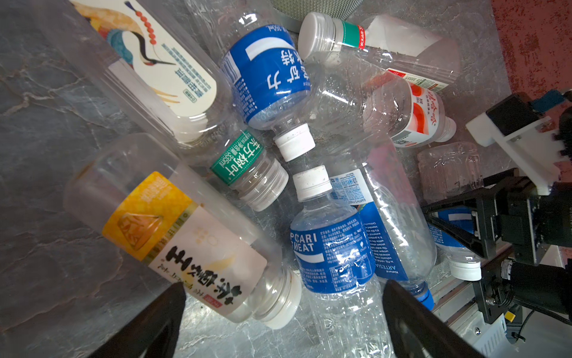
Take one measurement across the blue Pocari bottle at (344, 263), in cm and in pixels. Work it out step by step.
Real size ≈ 5.9 cm
Edge pixels: (301, 276), (373, 256)
Size in the image = sqrt((373 - 301)^2 + (276 - 256)^2) = 75 px
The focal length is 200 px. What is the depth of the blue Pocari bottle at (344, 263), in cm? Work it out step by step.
Depth = focal length * real size / size in the image = 200 * 5.9 / 75 = 15.7 cm
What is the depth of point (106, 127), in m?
0.148
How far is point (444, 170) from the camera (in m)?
0.250
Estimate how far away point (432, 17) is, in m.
0.374
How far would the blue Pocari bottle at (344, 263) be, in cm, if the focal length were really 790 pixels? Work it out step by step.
Depth = focal length * real size / size in the image = 790 * 5.9 / 75 = 62.1 cm
